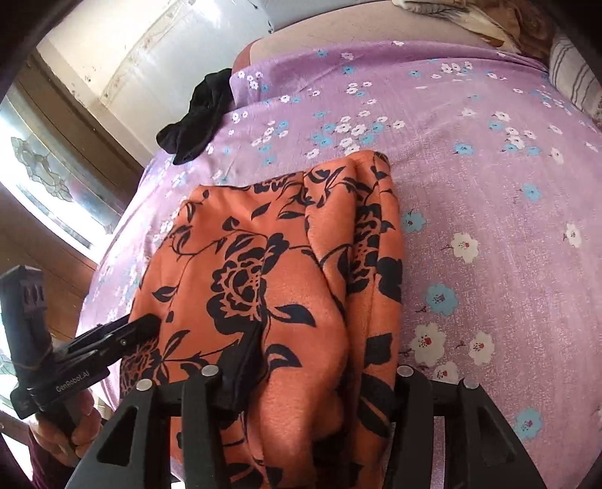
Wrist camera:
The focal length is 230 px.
### How far is point (144, 98) from where the picture was taken?
67.9cm

### What's the z-distance of point (335, 385) from the camera?
7.3cm

### does point (315, 296) sit closer to the lens than point (127, 353) does
Yes or no?
Yes

### Estimate the distance from the camera to point (249, 460).
7.2cm

### I need to know if point (464, 231) is closer than 31cm to the camera. Yes or no?
Yes

### Given 9cm, is point (456, 271) nearer the camera than that? Yes or no?
No

### Please determine how far apart point (335, 385) and point (464, 231) are.
14.6cm

